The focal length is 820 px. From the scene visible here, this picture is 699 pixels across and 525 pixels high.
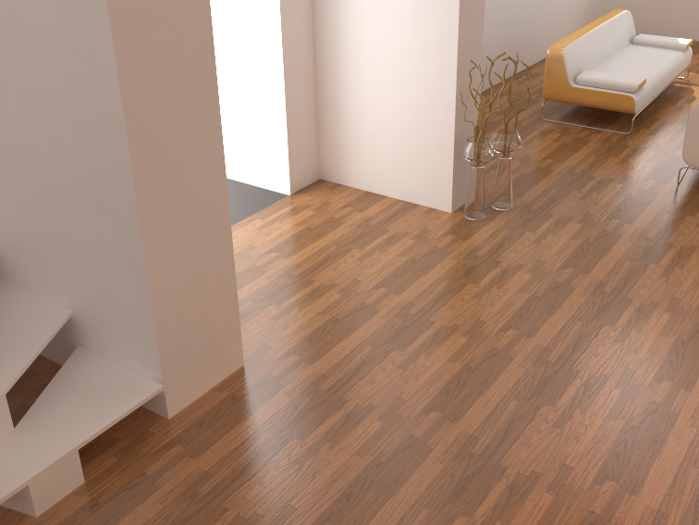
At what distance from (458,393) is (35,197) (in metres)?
2.09

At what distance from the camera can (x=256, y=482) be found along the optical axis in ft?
11.0

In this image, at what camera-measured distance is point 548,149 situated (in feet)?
21.6

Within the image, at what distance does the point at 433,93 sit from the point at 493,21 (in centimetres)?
298

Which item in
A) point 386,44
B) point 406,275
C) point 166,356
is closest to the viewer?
point 166,356

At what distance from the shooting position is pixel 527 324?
432 cm

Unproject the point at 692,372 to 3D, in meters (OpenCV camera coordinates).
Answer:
(1.64, 0.53, 3.91)

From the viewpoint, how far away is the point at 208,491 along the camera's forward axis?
3.31 metres

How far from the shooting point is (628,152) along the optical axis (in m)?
6.50

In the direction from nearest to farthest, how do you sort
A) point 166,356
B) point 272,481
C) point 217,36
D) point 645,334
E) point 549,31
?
point 272,481, point 166,356, point 645,334, point 217,36, point 549,31

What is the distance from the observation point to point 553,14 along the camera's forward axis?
9.02 metres

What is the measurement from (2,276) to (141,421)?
3.55 ft

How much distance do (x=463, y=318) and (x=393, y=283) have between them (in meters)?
0.53

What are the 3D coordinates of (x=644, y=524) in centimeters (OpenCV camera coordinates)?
(111, 98, 309)

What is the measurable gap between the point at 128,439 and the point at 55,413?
1.07 feet

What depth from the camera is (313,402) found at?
12.4 feet

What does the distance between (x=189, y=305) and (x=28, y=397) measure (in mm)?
939

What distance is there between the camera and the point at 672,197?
5.71 meters

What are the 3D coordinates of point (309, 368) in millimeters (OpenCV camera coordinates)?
(-195, 516, 4013)

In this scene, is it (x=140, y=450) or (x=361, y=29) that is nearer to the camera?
(x=140, y=450)

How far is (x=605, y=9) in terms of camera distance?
403 inches

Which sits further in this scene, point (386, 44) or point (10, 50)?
point (386, 44)
